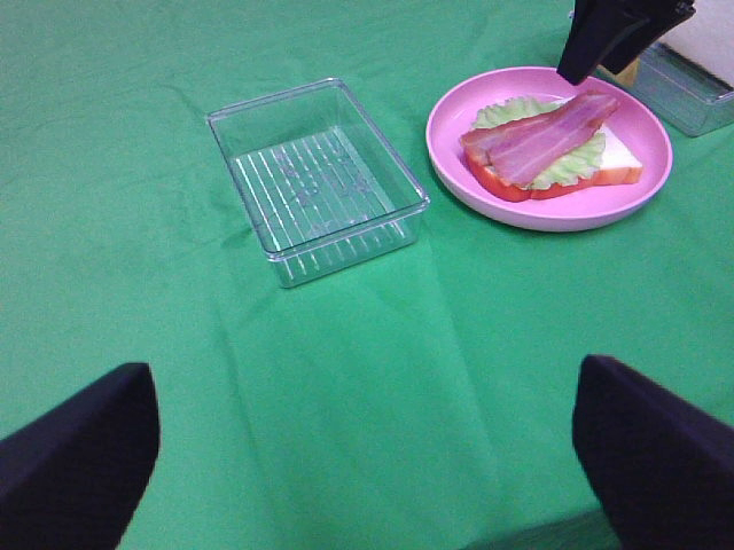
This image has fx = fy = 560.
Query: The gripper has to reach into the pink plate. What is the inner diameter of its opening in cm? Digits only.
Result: 19.8
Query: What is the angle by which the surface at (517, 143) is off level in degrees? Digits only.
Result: 1
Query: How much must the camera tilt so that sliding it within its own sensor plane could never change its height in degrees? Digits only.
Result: 38
